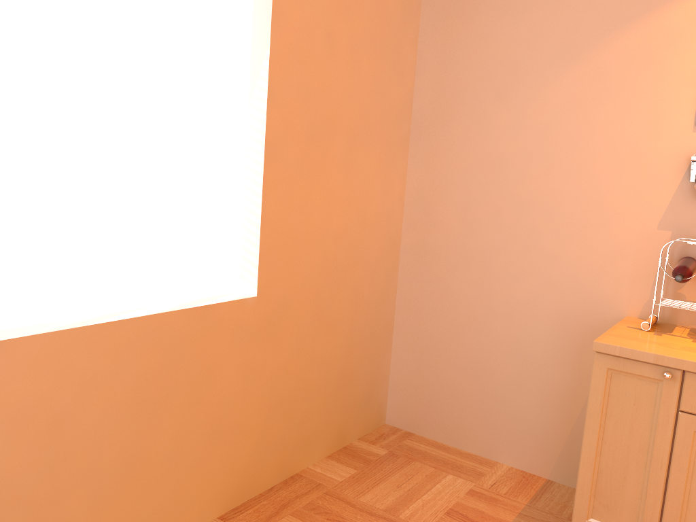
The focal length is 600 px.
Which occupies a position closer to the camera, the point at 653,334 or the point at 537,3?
the point at 653,334

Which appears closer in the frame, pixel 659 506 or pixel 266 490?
pixel 659 506

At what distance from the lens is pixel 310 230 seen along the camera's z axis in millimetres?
2691

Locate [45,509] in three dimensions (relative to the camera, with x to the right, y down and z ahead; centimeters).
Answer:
(-92, 75, 182)

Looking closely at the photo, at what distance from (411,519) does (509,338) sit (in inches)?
40.2

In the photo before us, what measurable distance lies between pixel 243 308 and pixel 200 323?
224 mm

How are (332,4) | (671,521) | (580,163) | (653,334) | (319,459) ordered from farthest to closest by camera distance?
(319,459) → (580,163) → (332,4) → (653,334) → (671,521)

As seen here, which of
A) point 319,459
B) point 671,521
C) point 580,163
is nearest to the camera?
point 671,521

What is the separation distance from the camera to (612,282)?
274 cm

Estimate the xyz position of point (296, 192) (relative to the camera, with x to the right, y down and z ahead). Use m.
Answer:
(-0.22, -0.29, 2.57)

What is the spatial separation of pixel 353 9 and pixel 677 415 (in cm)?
211

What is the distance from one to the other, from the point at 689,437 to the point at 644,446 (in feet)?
0.51

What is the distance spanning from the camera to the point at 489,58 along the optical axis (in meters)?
3.00

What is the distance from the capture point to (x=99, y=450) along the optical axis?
195 cm

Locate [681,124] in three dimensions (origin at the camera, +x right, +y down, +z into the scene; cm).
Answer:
(141, -57, 254)

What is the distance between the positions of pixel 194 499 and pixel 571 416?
177 cm

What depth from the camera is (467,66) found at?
10.1ft

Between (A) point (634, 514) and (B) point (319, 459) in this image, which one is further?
(B) point (319, 459)

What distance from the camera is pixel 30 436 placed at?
1753 mm

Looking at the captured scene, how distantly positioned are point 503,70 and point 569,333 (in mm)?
1317

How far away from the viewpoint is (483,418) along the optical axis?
10.4 feet

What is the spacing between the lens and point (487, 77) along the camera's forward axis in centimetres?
301

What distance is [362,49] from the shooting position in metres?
2.82
